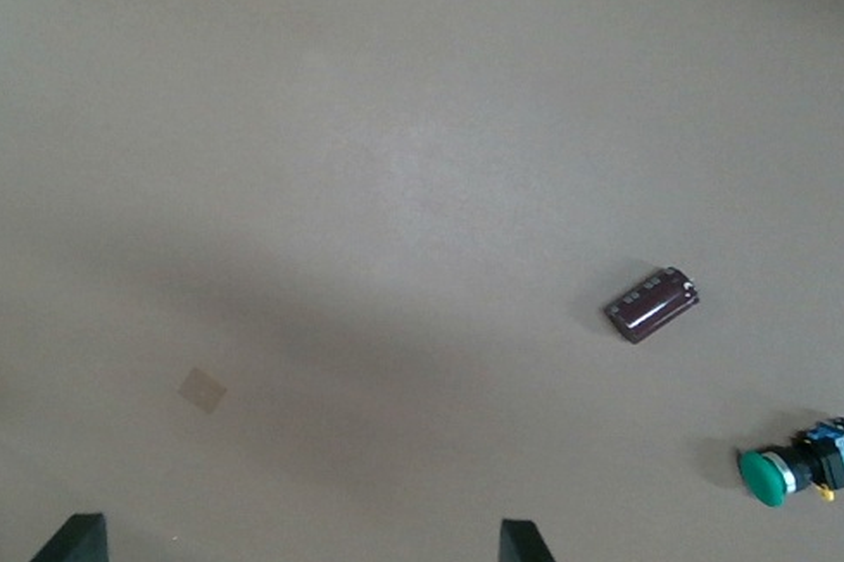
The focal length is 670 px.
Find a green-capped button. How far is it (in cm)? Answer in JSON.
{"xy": [806, 468], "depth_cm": 43.8}
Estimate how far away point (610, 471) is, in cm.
47.2
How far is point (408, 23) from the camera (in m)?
0.455
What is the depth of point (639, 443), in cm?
46.9
